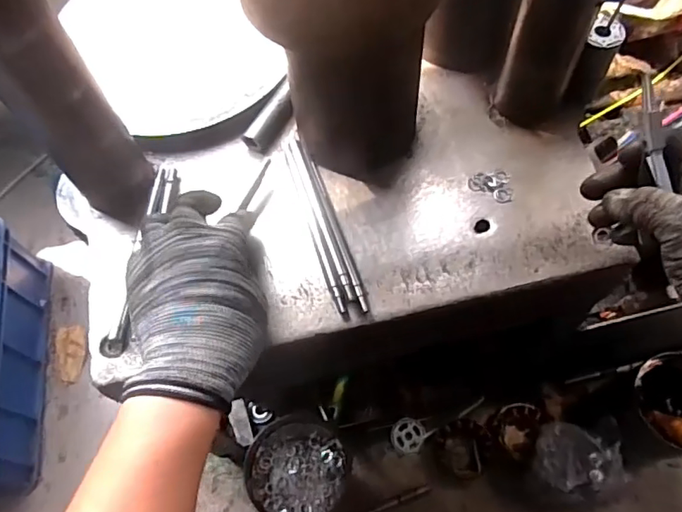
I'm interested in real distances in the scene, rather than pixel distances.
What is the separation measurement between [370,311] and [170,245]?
16.4cm

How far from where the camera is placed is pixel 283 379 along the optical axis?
0.850 m

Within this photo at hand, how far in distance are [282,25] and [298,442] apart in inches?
20.21

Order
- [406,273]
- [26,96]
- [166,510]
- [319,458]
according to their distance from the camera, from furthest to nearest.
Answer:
[319,458]
[406,273]
[26,96]
[166,510]

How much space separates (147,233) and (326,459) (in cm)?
40.7

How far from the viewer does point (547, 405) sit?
780 millimetres

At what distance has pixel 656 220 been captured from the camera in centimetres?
33.8

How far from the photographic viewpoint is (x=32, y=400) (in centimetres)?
83.7

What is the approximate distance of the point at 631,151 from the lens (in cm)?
38.9

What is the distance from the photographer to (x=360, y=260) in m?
0.466

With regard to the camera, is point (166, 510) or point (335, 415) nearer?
point (166, 510)

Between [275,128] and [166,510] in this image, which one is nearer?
[166,510]

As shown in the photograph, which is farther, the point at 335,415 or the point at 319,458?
the point at 335,415

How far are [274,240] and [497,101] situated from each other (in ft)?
0.830

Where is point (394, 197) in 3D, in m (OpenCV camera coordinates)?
(0.048, -0.053, 0.493)

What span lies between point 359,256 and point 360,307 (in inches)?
1.91

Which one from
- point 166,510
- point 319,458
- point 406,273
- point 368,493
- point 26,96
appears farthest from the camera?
point 368,493

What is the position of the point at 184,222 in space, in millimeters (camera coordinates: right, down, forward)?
(-112, -24, 395)

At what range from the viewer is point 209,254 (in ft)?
1.230

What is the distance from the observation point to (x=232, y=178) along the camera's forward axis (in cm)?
52.0

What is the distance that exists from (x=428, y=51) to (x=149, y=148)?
0.298m

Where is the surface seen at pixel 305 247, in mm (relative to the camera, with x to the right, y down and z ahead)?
(-31, -8, 483)

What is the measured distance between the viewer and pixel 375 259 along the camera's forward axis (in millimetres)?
466
